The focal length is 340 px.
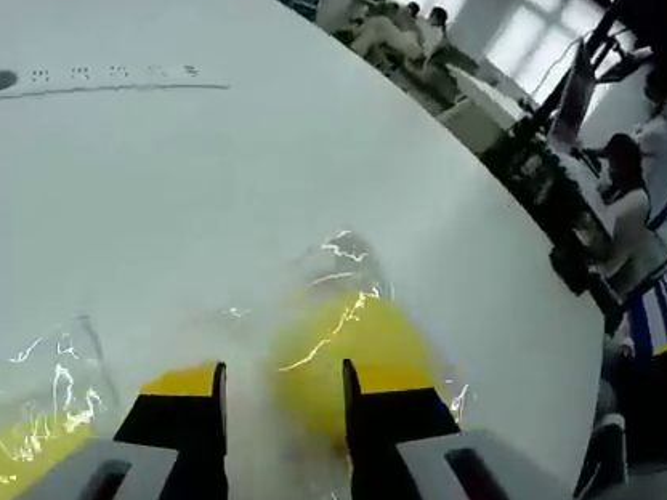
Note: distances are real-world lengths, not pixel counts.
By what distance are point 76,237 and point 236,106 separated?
0.715 ft

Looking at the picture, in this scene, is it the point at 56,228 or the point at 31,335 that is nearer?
the point at 31,335

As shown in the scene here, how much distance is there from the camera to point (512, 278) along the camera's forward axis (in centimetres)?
36.8

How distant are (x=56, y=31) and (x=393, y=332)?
0.483 m

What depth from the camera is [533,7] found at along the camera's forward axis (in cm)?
309.1

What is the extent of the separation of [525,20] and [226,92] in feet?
16.070

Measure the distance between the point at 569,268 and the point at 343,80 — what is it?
1.619ft

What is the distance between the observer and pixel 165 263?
0.577 feet

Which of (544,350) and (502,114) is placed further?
(502,114)

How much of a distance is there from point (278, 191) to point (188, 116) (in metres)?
0.111

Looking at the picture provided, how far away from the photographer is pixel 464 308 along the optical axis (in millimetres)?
285

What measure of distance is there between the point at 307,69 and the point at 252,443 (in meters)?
0.501

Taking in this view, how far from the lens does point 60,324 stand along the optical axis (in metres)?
0.123

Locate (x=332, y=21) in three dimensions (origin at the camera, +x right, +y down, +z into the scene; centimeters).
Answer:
(7.4, -271.5, 342.4)

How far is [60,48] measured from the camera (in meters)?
0.230

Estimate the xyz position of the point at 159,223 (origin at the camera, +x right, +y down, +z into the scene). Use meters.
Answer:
(-0.106, -0.014, 0.188)

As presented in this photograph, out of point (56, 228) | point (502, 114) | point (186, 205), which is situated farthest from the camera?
point (502, 114)

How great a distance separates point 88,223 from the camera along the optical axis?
161mm

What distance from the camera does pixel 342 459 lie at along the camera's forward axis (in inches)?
6.17

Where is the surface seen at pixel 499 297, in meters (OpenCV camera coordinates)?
(0.175, 0.053, 0.326)

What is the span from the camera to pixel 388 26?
122.84 inches

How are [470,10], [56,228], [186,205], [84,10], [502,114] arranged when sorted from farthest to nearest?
1. [470,10]
2. [502,114]
3. [84,10]
4. [186,205]
5. [56,228]

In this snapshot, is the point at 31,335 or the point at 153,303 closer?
the point at 31,335
